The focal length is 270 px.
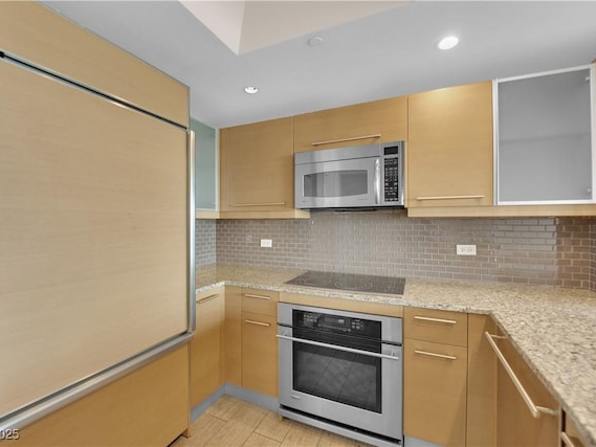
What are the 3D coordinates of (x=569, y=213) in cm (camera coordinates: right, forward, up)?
(146, 145, 6)

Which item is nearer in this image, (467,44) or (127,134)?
(127,134)

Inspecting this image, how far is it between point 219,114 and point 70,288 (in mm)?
1699

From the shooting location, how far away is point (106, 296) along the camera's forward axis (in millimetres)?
1068

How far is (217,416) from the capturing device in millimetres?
1850

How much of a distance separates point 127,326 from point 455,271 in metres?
2.06

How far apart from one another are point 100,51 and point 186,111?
0.46 meters

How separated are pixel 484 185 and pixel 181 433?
233cm

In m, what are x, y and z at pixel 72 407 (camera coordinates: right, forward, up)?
(-0.85, 1.00, -0.69)

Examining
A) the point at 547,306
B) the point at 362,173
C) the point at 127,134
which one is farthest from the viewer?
the point at 362,173

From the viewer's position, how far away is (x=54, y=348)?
0.91 metres

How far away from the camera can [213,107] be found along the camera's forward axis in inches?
81.5

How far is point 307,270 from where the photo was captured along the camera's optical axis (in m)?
2.43

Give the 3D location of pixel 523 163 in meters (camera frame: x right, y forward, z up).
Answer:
(1.29, 1.54, 0.34)

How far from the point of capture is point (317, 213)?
2.41 m

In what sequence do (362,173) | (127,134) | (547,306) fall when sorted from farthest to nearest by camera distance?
(362,173) > (547,306) > (127,134)

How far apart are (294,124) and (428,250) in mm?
1422

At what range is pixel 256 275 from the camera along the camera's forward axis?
2211 millimetres

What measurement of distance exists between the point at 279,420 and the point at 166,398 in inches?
32.1

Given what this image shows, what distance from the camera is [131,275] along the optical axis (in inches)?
45.9

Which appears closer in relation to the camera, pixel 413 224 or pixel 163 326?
pixel 163 326

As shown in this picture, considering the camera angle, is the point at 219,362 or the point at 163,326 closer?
the point at 163,326

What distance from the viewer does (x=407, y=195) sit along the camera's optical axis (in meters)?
1.78
